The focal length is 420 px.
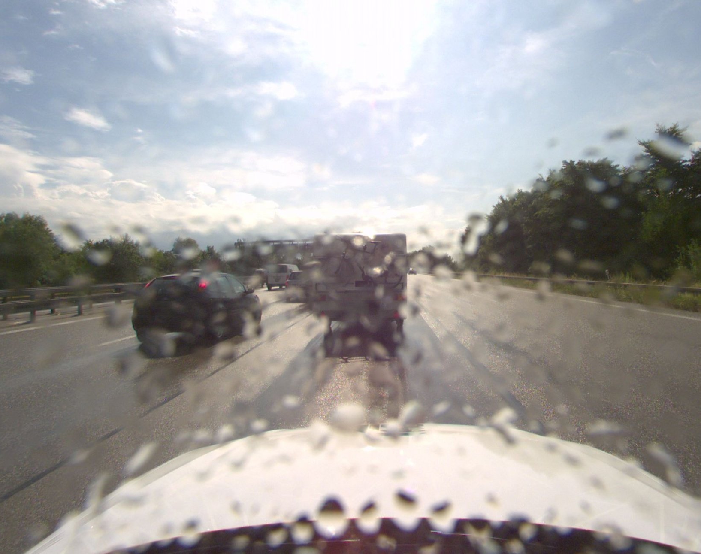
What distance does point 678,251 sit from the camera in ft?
64.9

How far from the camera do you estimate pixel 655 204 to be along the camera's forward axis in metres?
23.4

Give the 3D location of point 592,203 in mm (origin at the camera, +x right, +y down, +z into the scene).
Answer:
(16008, -4784, 25982)

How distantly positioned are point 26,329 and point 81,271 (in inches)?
1832

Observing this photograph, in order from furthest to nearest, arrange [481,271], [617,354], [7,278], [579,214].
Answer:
[481,271] → [7,278] → [579,214] → [617,354]

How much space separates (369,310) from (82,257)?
207ft

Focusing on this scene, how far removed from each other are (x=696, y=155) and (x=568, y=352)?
2605cm

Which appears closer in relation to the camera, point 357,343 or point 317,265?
point 357,343

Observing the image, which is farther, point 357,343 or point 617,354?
point 357,343

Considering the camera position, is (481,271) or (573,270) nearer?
(573,270)

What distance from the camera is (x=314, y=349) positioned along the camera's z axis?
790 centimetres

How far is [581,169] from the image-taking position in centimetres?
2633

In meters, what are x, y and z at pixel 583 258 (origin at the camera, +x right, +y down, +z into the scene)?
(16.43, -1.29, 27.80)

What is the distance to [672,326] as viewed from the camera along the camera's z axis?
953 cm

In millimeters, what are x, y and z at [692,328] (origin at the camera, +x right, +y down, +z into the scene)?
(8157, 1222, 9247)

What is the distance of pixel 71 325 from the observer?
1297 cm

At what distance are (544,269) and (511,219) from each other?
11.7 m

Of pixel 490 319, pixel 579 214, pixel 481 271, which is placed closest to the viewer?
pixel 490 319

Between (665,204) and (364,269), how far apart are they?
2065 centimetres

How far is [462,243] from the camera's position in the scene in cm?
7058

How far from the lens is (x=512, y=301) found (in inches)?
689

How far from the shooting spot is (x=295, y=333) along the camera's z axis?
33.0ft

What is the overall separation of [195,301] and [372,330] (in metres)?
3.97
